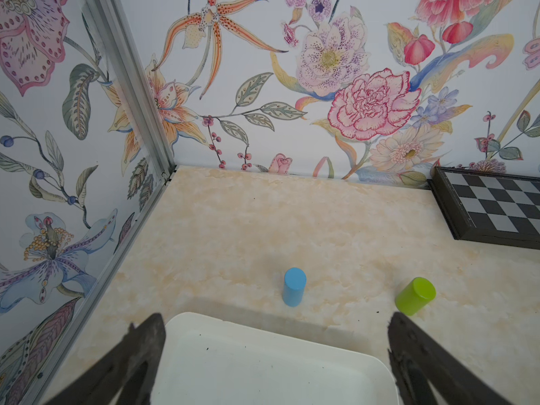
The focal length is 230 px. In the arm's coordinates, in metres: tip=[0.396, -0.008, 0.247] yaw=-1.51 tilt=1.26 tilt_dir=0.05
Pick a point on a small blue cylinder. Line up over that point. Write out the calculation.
Small blue cylinder: at (293, 277)
Where the gripper would land: (268, 399)
Offset right in the image ≈ 0.029 m
Offset up in the image ≈ 0.113 m
Image right, in the arm's axes = (cos(yaw), sin(yaw)) = (cos(-1.51), sin(-1.51)) = (0.061, -0.998)
Image up, in the arm's axes = (-sin(yaw), cos(yaw)) = (0.998, 0.061)
Move = offset right × image right + offset up × image up = 0.029 × (0.061, -0.998) + 0.113 × (0.998, 0.061) = (0.115, -0.022) m
Target = tip + move = (0.396, -0.008) + (0.115, -0.022) = (0.511, -0.030) m
Length of the move = √(0.115² + (-0.022)²) = 0.117 m
Lined up before moving (within 0.02 m)? 0.117 ≥ 0.02, so no
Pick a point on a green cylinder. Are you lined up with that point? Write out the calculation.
Green cylinder: at (417, 294)
Where the gripper would land: (268, 399)
Offset right in the image ≈ 0.190 m
Offset up in the image ≈ 0.095 m
Image right, in the arm's axes = (cos(yaw), sin(yaw)) = (cos(-1.51), sin(-1.51)) = (0.061, -0.998)
Image up, in the arm's axes = (-sin(yaw), cos(yaw)) = (0.998, 0.061)
Move = offset right × image right + offset up × image up = 0.190 × (0.061, -0.998) + 0.095 × (0.998, 0.061) = (0.106, -0.184) m
Target = tip + move = (0.396, -0.008) + (0.106, -0.184) = (0.502, -0.192) m
Length of the move = √(0.106² + (-0.184)²) = 0.212 m
Lined up (within 0.02 m)? 0.212 ≥ 0.02, so no
